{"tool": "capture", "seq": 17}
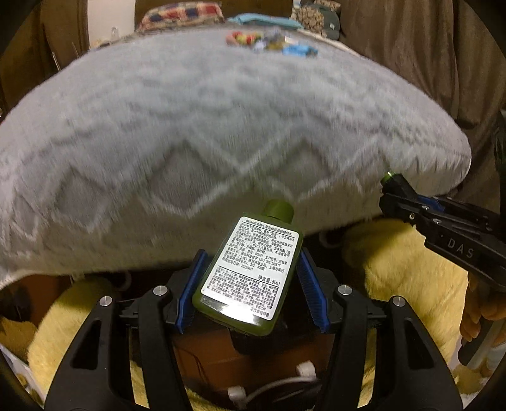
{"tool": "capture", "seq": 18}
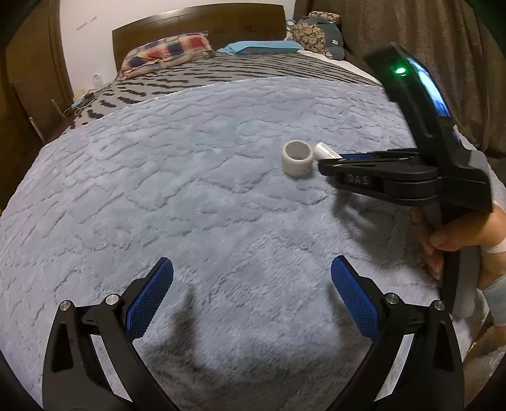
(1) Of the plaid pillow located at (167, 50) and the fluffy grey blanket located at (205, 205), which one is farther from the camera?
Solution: The plaid pillow.
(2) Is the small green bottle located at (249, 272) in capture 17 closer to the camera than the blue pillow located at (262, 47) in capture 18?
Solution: Yep.
